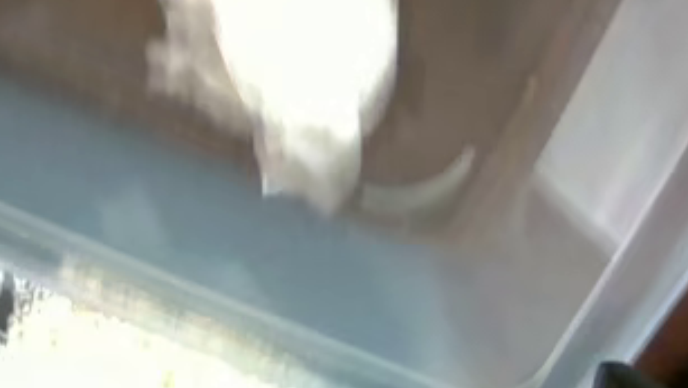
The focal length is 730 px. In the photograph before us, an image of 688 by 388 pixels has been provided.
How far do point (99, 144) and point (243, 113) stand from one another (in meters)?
0.05

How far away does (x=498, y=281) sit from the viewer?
0.21 meters

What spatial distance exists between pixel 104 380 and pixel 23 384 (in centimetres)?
3.2

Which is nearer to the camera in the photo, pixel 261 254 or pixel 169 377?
pixel 261 254

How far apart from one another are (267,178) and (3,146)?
0.282 ft

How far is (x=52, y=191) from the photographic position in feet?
0.60

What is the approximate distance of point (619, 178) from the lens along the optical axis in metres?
0.17

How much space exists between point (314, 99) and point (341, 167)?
29 millimetres

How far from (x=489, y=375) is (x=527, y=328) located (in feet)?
0.05

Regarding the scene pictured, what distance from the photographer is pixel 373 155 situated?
0.801 ft

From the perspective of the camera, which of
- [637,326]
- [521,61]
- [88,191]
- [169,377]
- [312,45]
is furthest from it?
[169,377]

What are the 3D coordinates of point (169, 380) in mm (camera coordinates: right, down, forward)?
(-65, 68, 267)

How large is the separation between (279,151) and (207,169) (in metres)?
0.03

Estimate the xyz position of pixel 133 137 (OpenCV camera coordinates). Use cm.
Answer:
(-7.1, -1.9, 23.9)

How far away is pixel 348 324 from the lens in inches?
7.22

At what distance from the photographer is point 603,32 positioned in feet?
0.71

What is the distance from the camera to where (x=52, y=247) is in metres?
0.16

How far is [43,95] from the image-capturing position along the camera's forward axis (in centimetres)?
23.6

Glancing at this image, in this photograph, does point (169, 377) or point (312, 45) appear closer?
point (312, 45)

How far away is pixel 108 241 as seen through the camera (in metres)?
0.17

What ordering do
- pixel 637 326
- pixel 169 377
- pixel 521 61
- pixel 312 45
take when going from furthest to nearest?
pixel 169 377 > pixel 521 61 > pixel 312 45 > pixel 637 326

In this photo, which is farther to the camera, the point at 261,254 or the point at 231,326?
the point at 261,254

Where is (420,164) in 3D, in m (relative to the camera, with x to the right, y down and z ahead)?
(0.025, -0.010, 0.245)
